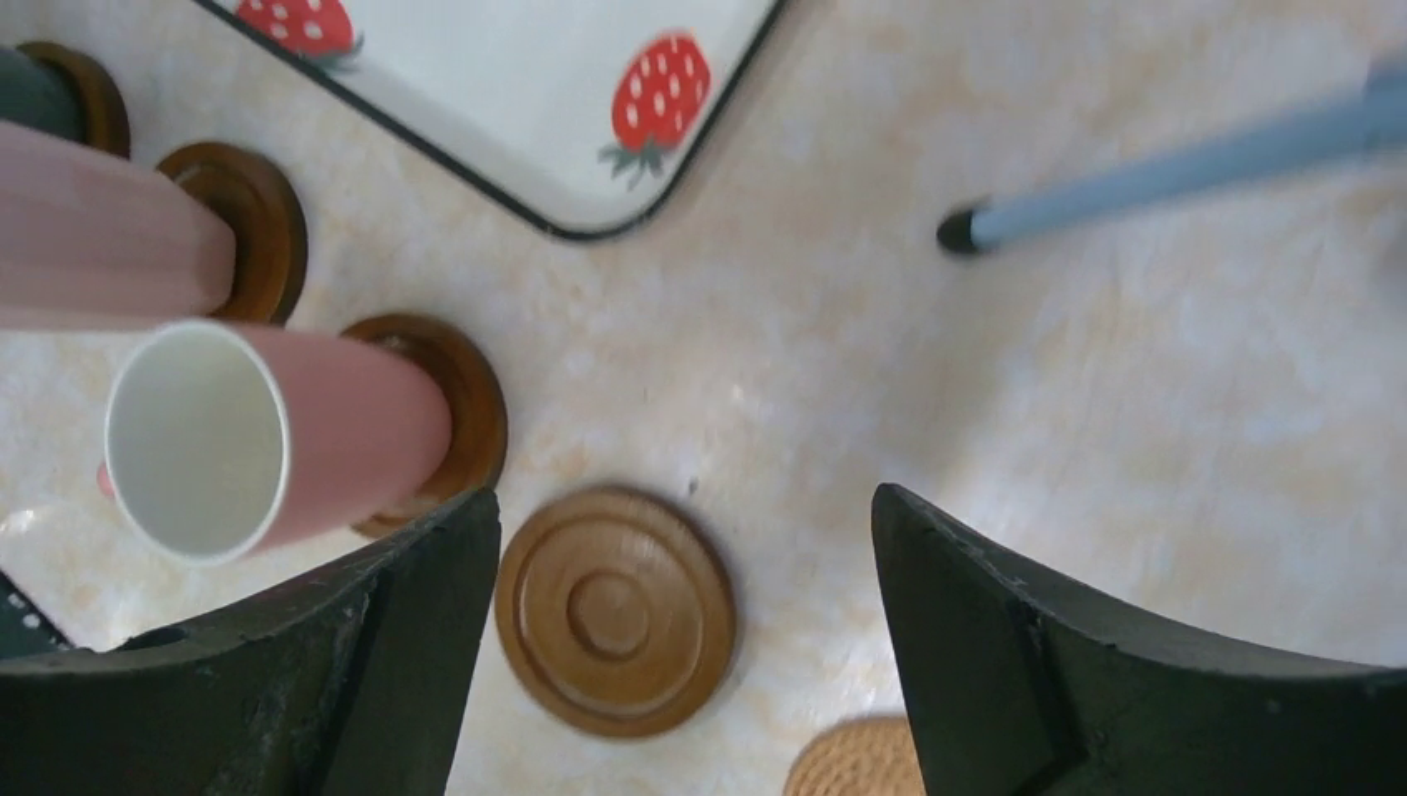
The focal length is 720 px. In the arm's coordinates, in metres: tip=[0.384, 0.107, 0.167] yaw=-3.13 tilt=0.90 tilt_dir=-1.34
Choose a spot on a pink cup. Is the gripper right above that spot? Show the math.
Pink cup: pixel (231, 443)
Where the gripper would land: (786, 455)
Offset right in the picture ≈ -0.203 m
Offset up in the picture ≈ 0.004 m
Picture right, in the arm's axes = (cos(yaw), sin(yaw)) = (cos(-3.13), sin(-3.13)) = (-1.000, -0.012)
Picture up, in the arm's axes = (-sin(yaw), cos(yaw)) = (0.012, -1.000)
Move = offset right · picture right + offset up · picture up = -0.203 · (-1.000, -0.012) + 0.004 · (0.012, -1.000) = (0.203, -0.002) m
New position = tip + move = (0.384, 0.107) + (0.203, -0.002) = (0.587, 0.105) m
Length of the move = √(0.203² + (-0.002)²) = 0.203 m
Lined up (within 0.02 m)? 0.203 ≥ 0.02, so no
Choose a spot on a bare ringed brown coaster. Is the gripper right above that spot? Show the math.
Bare ringed brown coaster: pixel (231, 181)
Where the gripper would land: (786, 455)
Offset right in the picture ≈ -0.278 m
Offset up in the picture ≈ 0.131 m
Picture right, in the arm's axes = (cos(yaw), sin(yaw)) = (cos(-3.13), sin(-3.13)) = (-1.000, -0.012)
Picture up, in the arm's axes = (-sin(yaw), cos(yaw)) = (0.012, -1.000)
Move = offset right · picture right + offset up · picture up = -0.278 · (-1.000, -0.012) + 0.131 · (0.012, -1.000) = (0.280, -0.128) m
New position = tip + move = (0.384, 0.107) + (0.280, -0.128) = (0.664, -0.021) m
Length of the move = √(0.280² + (-0.128)²) = 0.308 m
Lined up (within 0.02 m)? 0.308 ≥ 0.02, so no
